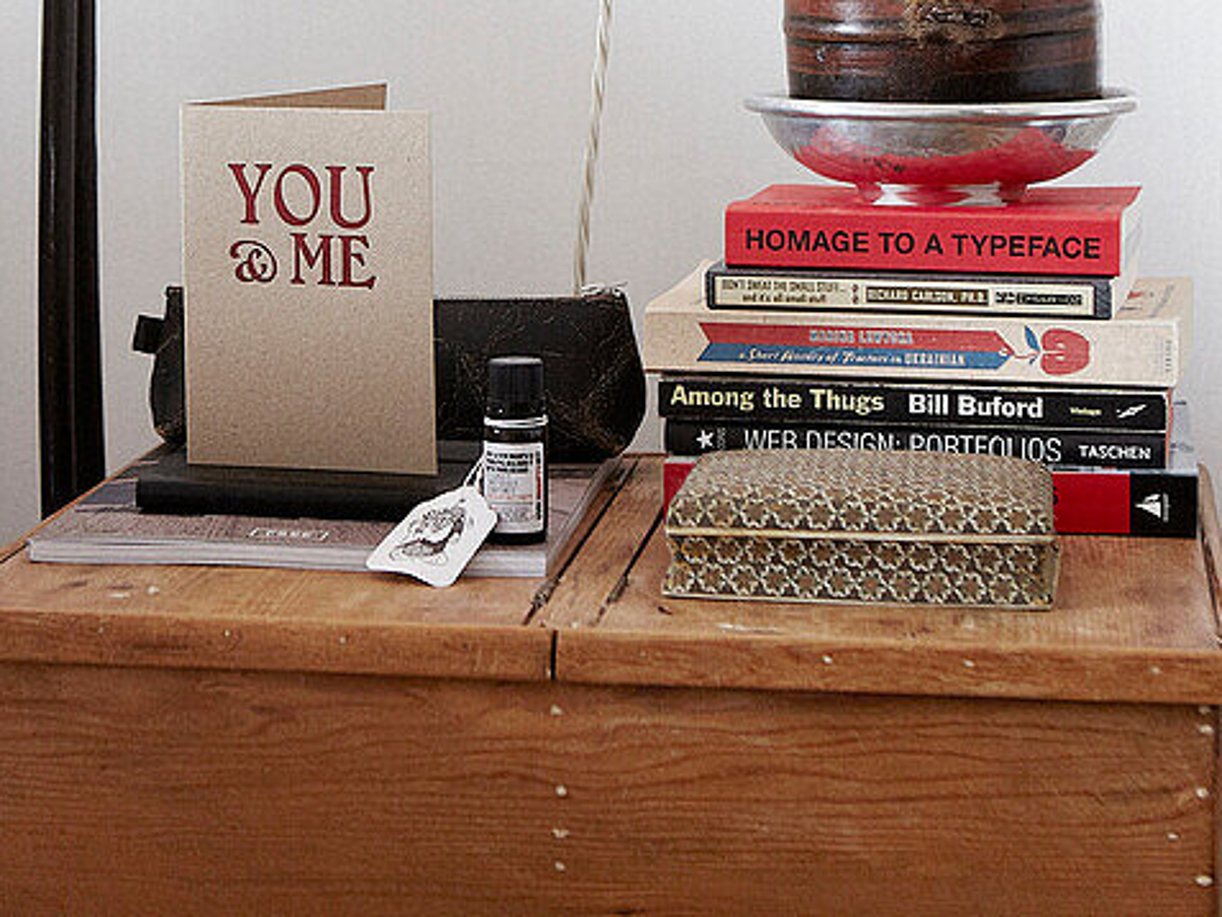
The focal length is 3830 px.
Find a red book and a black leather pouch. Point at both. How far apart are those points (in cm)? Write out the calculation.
Red book: at (936, 234), depth ≈ 147.5 cm
Black leather pouch: at (464, 357), depth ≈ 155.1 cm
Offset in the image plane ≈ 18.6 cm
Depth offset = 155.1 - 147.5 = 7.6 cm
Straight-line distance = √(offset in the image plane² + depth offset²) = √(18.6² + 7.6²) = 20.1 cm
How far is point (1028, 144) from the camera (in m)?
1.51
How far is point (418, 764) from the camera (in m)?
1.35
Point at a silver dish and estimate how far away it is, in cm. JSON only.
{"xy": [944, 144], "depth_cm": 150.7}
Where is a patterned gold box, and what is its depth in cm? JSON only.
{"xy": [864, 526], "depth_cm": 134.7}
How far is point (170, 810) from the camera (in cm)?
137.5
